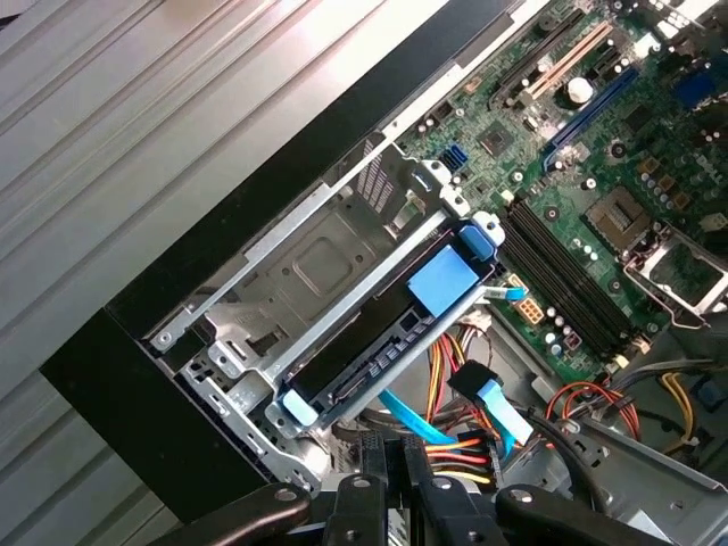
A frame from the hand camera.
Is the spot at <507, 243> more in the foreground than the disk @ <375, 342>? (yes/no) No.
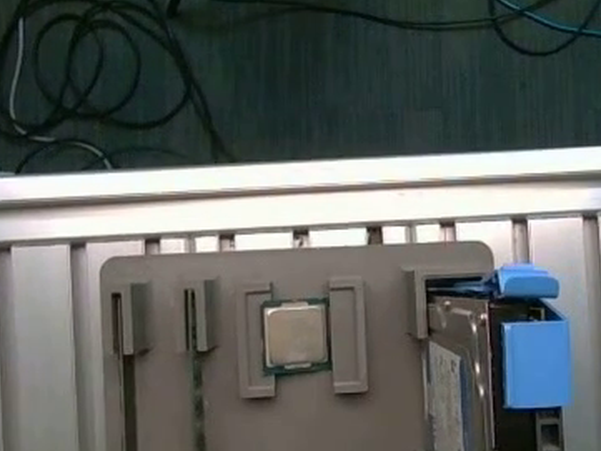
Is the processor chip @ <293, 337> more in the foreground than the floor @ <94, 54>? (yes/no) Yes.
